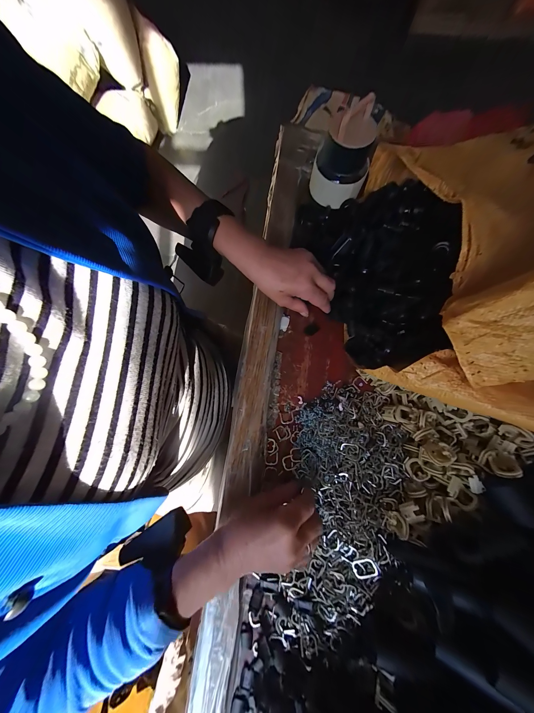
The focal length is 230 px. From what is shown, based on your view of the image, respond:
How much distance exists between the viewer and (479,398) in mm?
222

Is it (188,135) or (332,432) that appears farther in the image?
(188,135)

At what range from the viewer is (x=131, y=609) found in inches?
7.63

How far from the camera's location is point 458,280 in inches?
9.15

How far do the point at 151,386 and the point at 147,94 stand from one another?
6.290ft

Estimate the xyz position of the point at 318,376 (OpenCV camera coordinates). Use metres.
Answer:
(0.075, 0.030, 0.334)

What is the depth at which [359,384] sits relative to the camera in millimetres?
333

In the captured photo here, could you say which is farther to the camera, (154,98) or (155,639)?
(154,98)

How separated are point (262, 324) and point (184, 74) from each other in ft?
7.86

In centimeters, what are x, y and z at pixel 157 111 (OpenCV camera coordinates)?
(-64.0, -143.5, 133.9)

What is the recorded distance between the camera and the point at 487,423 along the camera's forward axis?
0.27 meters

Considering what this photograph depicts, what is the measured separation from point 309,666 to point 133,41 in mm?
2158

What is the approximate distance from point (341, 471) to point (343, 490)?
21mm

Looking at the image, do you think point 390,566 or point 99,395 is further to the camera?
point 390,566

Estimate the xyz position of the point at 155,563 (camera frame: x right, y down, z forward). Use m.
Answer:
(-0.112, 0.208, 0.229)

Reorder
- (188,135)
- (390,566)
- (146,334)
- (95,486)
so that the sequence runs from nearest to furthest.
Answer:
1. (95,486)
2. (146,334)
3. (390,566)
4. (188,135)

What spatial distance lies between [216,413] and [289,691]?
309mm

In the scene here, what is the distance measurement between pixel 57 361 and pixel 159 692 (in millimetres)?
546

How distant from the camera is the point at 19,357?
127 millimetres

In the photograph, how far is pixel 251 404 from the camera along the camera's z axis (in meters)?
0.31

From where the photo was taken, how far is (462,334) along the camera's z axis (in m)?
0.19

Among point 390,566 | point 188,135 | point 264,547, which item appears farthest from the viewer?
point 188,135

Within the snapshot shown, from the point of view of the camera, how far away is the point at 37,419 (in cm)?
13.4
